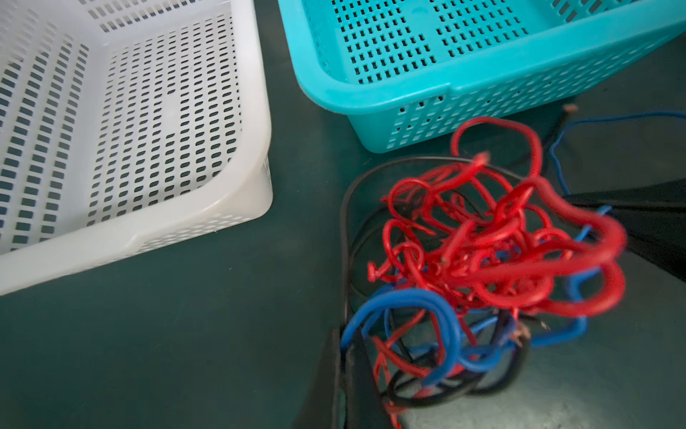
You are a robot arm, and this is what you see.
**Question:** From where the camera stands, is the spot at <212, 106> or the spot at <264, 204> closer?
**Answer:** the spot at <264, 204>

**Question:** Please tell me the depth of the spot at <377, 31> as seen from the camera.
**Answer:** 10.1 inches

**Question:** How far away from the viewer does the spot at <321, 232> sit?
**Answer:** 7.7 inches

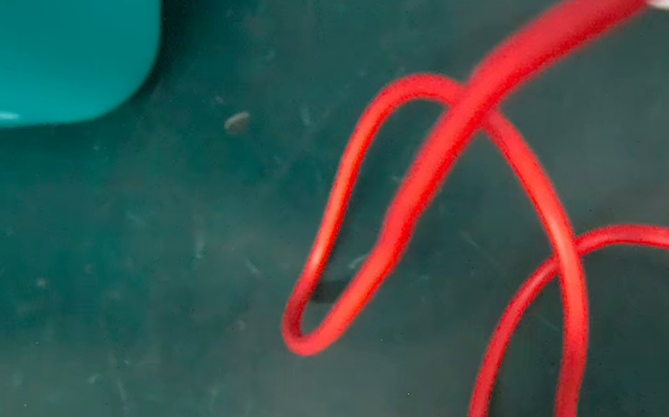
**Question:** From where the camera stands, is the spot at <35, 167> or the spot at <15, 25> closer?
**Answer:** the spot at <15, 25>

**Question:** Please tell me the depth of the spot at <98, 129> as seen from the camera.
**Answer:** 5.4 inches

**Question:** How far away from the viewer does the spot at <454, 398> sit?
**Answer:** 3.8 inches

